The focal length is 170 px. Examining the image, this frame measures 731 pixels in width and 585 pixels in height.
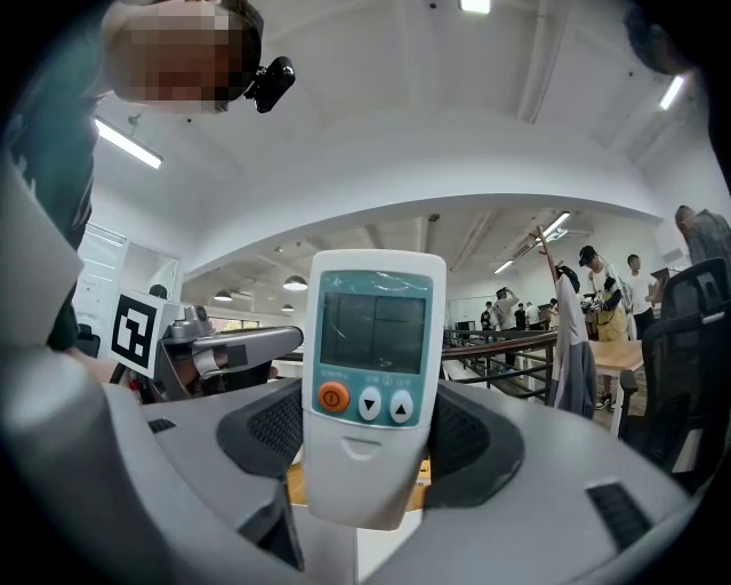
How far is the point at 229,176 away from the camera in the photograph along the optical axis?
2.015 metres

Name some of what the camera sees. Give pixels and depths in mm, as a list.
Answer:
- remote control [371,376]: 79 mm

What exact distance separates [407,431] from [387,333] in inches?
2.08

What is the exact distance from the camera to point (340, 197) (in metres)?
1.413

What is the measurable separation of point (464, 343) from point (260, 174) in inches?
194.44

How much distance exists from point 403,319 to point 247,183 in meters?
3.026

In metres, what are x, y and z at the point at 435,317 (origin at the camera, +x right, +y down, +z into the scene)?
(0.032, 0.011, 0.079)

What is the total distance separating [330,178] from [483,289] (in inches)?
213.92

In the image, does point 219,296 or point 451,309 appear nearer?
point 219,296

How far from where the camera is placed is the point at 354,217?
139.4cm

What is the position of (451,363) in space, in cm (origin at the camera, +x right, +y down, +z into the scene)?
(216.2, 181.1, 402.2)

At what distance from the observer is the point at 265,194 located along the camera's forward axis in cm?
174.5

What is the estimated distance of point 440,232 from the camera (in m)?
3.992

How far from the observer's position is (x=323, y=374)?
0.082m

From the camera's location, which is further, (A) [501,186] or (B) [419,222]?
(B) [419,222]

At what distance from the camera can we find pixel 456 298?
5128 mm

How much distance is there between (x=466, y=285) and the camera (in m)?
5.127

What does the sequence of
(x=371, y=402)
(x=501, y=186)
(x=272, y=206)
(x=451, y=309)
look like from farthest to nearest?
(x=451, y=309) > (x=272, y=206) > (x=501, y=186) > (x=371, y=402)
